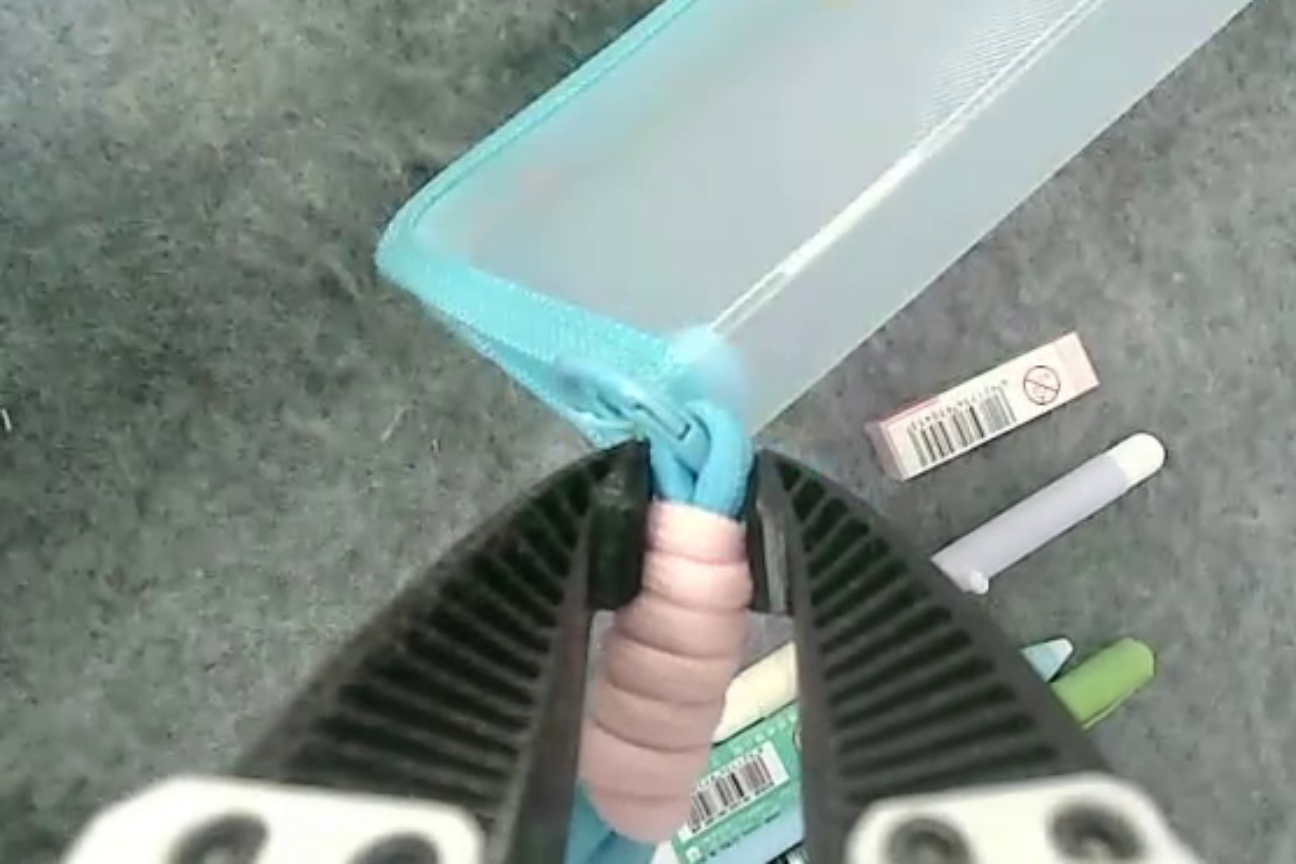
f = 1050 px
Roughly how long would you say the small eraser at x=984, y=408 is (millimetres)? I'd put the small eraser at x=984, y=408 at 61 millimetres.
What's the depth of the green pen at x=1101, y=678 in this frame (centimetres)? 27.5 centimetres, roughly.
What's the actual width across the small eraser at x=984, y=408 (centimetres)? Probably around 1.6 centimetres.
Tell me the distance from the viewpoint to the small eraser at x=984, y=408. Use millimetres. It's roughly 266 millimetres from the lens.
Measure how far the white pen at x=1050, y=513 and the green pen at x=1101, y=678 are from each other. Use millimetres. 45 millimetres or so.
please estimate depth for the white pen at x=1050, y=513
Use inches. Close to 10.8 inches.
